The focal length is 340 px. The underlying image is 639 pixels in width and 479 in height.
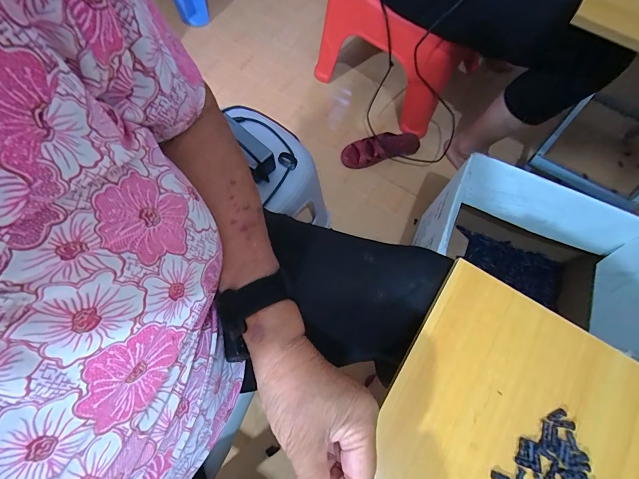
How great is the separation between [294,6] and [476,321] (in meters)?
1.382

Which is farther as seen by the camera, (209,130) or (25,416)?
(209,130)

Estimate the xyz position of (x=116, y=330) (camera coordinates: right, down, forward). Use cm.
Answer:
(-10.3, 4.6, 17.3)

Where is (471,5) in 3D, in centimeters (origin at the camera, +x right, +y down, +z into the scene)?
(32.0, -49.4, 72.1)

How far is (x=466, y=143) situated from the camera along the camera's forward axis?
933 mm

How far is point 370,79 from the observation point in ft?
3.691

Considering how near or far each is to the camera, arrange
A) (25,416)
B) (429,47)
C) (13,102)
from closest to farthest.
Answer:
(13,102) < (25,416) < (429,47)

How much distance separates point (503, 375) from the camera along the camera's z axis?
33.2 centimetres

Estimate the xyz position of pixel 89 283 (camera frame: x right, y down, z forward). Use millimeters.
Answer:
(-107, 20, 159)

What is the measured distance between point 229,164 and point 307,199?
1.446ft

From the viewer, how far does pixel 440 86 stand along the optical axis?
887 mm

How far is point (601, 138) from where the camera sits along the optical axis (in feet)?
3.780

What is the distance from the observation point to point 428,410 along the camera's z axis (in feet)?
1.041

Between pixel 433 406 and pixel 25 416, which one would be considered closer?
pixel 25 416

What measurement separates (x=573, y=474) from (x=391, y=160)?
2.728ft

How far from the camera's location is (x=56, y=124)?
14.9cm

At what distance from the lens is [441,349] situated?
0.339 metres

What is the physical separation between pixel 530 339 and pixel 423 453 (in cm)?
15.5

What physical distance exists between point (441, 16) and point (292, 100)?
49.1cm

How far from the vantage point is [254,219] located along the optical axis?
0.904ft

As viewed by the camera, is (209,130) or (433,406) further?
(433,406)

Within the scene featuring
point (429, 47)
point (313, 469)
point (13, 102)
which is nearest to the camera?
point (13, 102)

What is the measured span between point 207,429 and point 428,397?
7.90 inches
